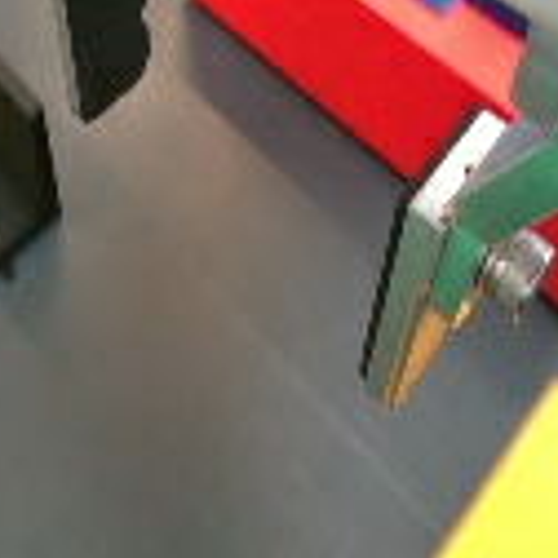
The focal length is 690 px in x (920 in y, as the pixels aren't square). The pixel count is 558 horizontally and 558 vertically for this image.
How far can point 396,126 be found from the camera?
12.38 inches

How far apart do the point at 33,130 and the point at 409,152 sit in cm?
16.1

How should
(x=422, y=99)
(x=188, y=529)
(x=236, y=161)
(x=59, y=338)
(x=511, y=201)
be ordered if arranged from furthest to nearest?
1. (x=236, y=161)
2. (x=422, y=99)
3. (x=59, y=338)
4. (x=188, y=529)
5. (x=511, y=201)

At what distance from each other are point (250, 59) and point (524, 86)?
26.9cm

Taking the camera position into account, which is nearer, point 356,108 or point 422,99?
point 422,99

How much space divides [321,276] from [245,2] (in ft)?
0.38

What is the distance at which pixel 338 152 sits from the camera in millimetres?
332

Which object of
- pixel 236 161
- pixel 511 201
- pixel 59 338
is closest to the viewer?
pixel 511 201

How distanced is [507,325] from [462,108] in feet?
0.23

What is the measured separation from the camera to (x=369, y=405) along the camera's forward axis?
0.27 m

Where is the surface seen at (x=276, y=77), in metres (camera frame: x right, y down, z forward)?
(-0.002, -0.075, 0.352)

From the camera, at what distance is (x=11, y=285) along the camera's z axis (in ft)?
0.92

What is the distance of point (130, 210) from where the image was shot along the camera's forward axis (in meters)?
0.30

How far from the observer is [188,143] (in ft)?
1.07

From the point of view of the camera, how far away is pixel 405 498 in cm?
25.6

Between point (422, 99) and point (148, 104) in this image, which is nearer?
point (422, 99)

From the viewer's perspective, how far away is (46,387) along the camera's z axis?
0.26 metres

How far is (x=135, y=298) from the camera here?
28.3 cm

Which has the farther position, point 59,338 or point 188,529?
point 59,338

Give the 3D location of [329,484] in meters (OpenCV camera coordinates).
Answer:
(0.018, 0.057, 0.255)

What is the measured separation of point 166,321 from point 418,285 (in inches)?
6.72

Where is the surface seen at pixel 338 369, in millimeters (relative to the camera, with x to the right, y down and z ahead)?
(23, 27, 277)

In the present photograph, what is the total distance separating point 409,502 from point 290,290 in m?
0.08
